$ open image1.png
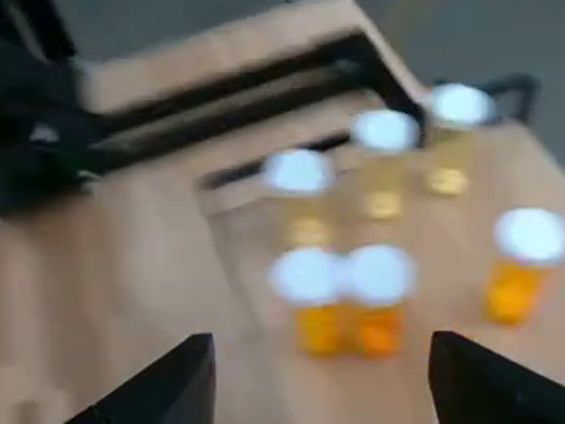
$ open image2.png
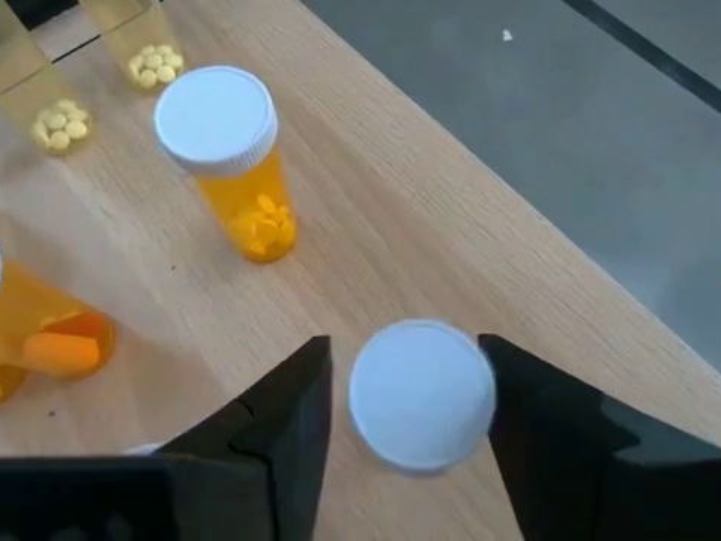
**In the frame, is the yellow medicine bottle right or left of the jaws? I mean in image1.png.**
Right

